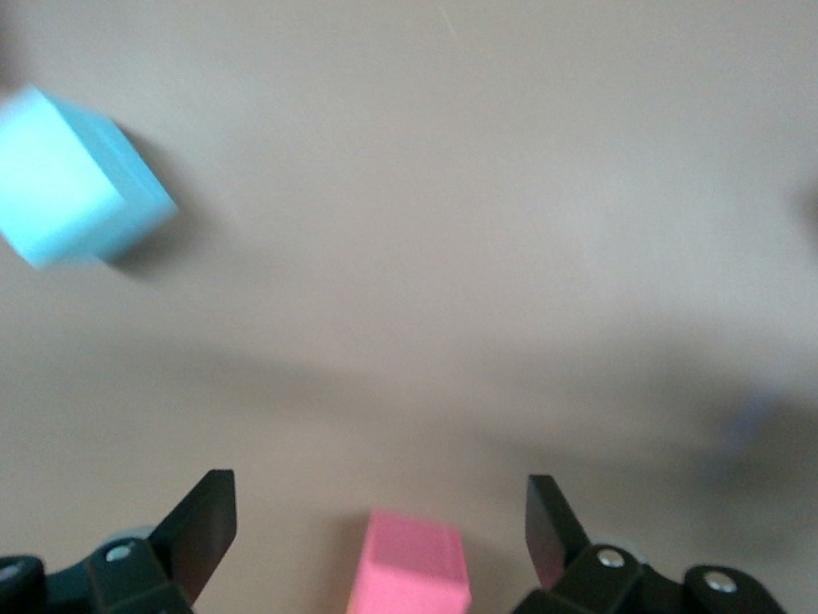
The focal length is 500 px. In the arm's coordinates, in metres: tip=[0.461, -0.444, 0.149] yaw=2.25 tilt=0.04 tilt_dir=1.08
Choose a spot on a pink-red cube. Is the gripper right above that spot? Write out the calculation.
Pink-red cube: at (412, 583)
Spot straight below the gripper: (393, 379)
Gap right in the picture ≈ 0.008 m
Gap up in the picture ≈ -0.106 m
Picture right, in the arm's axes = (cos(yaw), sin(yaw)) = (cos(2.25), sin(2.25)) = (-0.628, 0.778)
Picture up, in the arm's axes = (-sin(yaw), cos(yaw)) = (-0.778, -0.628)
Move = gap right × picture right + gap up × picture up = 0.008 × (-0.628, 0.778) + (-0.106) × (-0.778, -0.628) = (0.077, 0.073) m
Goal = tip + move = (0.461, -0.444) + (0.077, 0.073) = (0.538, -0.371) m
Length of the move = √(0.077² + 0.073²) = 0.106 m
Lined up (within 0.02 m)? 0.106 ≥ 0.02, so no
